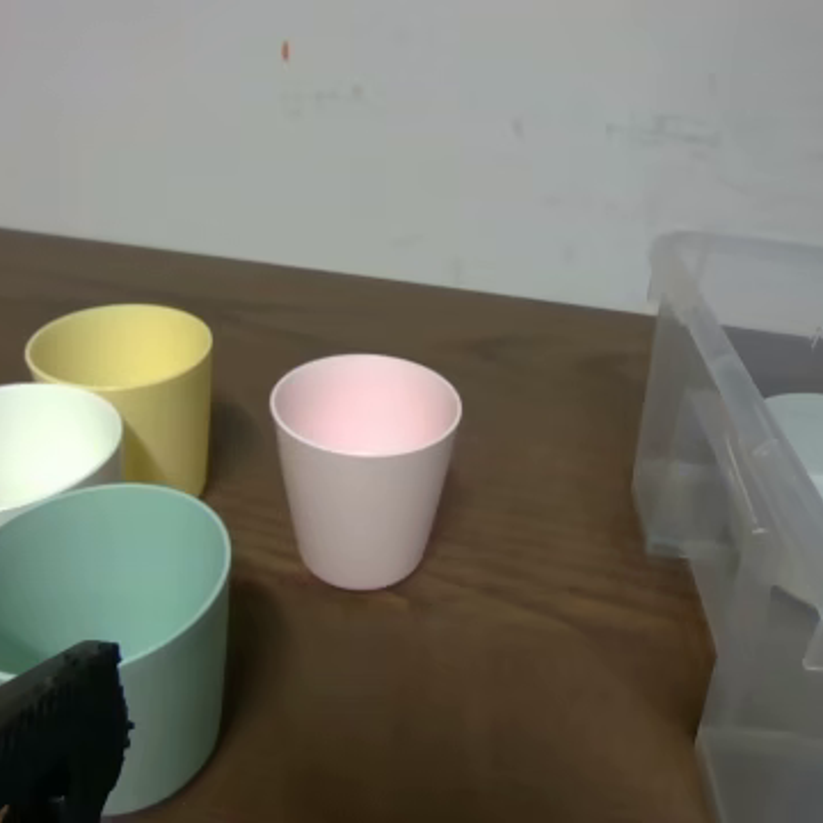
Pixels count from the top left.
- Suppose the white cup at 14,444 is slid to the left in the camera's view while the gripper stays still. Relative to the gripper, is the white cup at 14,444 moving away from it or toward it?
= away from it
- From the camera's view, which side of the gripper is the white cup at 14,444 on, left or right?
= left
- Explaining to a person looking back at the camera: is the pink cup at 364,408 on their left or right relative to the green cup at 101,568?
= left
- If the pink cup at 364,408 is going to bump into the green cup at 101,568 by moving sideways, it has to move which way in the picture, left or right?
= left
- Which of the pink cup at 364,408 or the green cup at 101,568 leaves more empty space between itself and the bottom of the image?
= the pink cup
